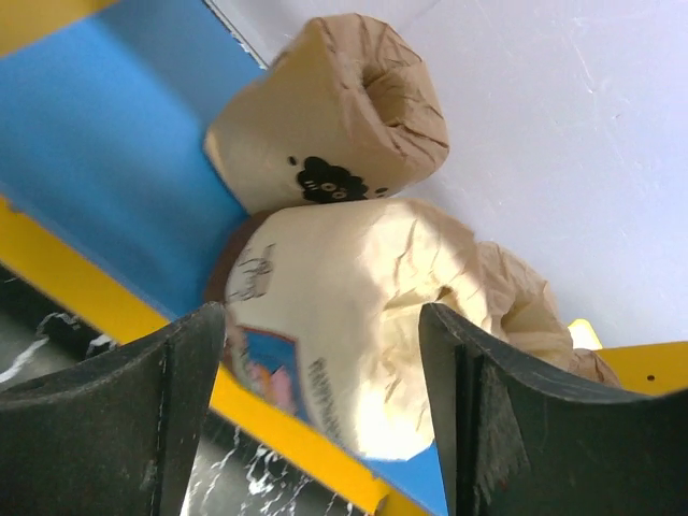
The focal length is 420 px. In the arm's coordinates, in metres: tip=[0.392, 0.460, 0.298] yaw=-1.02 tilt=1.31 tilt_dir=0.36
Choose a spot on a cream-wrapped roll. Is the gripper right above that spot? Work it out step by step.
Cream-wrapped roll: at (340, 123)
Going straight down, the gripper lands at: (248, 336)
Error right in the picture ≈ 0.022 m
Error up in the picture ≈ 0.103 m
Picture right, in the arm's axes = (cos(yaw), sin(yaw)) = (cos(-1.02), sin(-1.02)) = (0.523, -0.852)
Picture up, in the arm's axes = (-sin(yaw), cos(yaw)) = (0.852, 0.523)
Move = error right × picture right + error up × picture up = 0.022 × (0.523, -0.852) + 0.103 × (0.852, 0.523) = (0.099, 0.035) m
Goal = tip + move = (0.392, 0.460) + (0.099, 0.035) = (0.491, 0.495) m
Distance to move = √(0.099² + 0.035²) = 0.105 m
Lined up (within 0.02 m)? 0.105 ≥ 0.02, so no
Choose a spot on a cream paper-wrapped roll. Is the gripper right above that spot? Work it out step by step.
Cream paper-wrapped roll: at (328, 285)
Going straight down, the gripper lands at: (248, 336)
Error right in the picture ≈ 0.014 m
Error up in the picture ≈ 0.015 m
Picture right, in the arm's axes = (cos(yaw), sin(yaw)) = (cos(-1.02), sin(-1.02)) = (0.523, -0.852)
Picture up, in the arm's axes = (-sin(yaw), cos(yaw)) = (0.852, 0.523)
Move = error right × picture right + error up × picture up = 0.014 × (0.523, -0.852) + 0.015 × (0.852, 0.523) = (0.020, -0.004) m
Goal = tip + move = (0.392, 0.460) + (0.020, -0.004) = (0.412, 0.456) m
Distance to move = √(0.020² + (-0.004)²) = 0.02040 m
Lined up (within 0.02 m)? 0.02040 ≥ 0.02, so no
